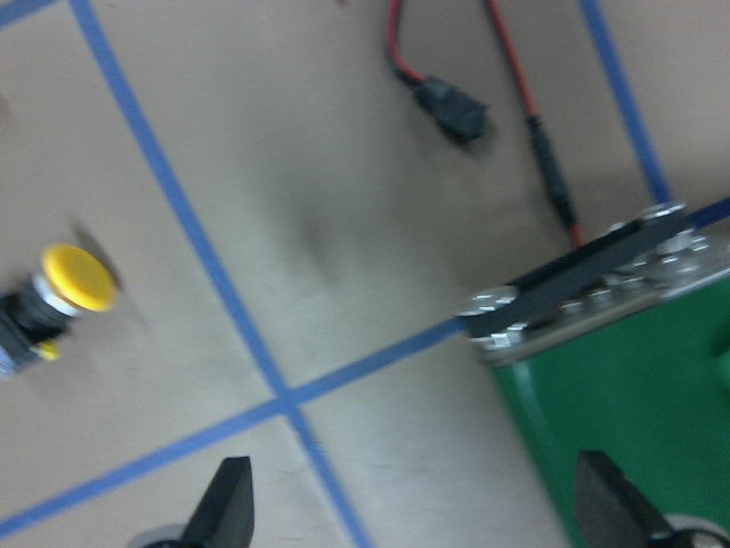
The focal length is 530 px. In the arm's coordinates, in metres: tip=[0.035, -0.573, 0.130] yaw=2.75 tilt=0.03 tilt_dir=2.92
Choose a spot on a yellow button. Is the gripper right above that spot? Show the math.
Yellow button: at (76, 276)
Going straight down, the gripper lands at: (385, 352)
Error right in the image ≈ -0.152 m
Error up in the image ≈ 0.050 m
Image right, in the arm's axes = (cos(yaw), sin(yaw)) = (cos(2.75), sin(2.75)) = (-0.924, 0.382)
Image up, in the arm's axes = (-sin(yaw), cos(yaw)) = (-0.382, -0.924)
Move = error right × image right + error up × image up = -0.152 × (-0.924, 0.382) + 0.050 × (-0.382, -0.924) = (0.121, -0.104) m
Goal = tip + move = (0.035, -0.573) + (0.121, -0.104) = (0.156, -0.677) m
Distance to move = √(0.121² + (-0.104)²) = 0.160 m
Lined up (within 0.02 m)? 0.160 ≥ 0.02, so no
